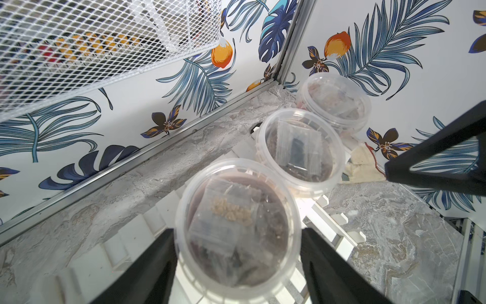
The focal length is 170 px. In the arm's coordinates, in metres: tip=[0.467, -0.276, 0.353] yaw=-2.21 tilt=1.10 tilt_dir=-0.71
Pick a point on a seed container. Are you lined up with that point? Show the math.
Seed container: at (231, 200)
Going straight down, the gripper lands at: (239, 238)
Gap right in the image: about -0.004 m
Gap up in the image: about 0.019 m
Image right, in the arm's axes = (cos(yaw), sin(yaw)) = (cos(-2.21), sin(-2.21)) = (-0.597, -0.803)
Image up, in the arm's axes = (-sin(yaw), cos(yaw)) = (0.803, -0.597)
Move = gap right * image right + gap up * image up = -0.004 * (-0.597, -0.803) + 0.019 * (0.803, -0.597) = (0.018, -0.008) m
Target = tip + move = (0.467, -0.276) + (0.018, -0.008) = (0.485, -0.284) m
Length of the move = sqrt(0.018^2 + (-0.008)^2) = 0.01970 m
Lined up (within 0.02 m)? 0.01970 < 0.02, so yes
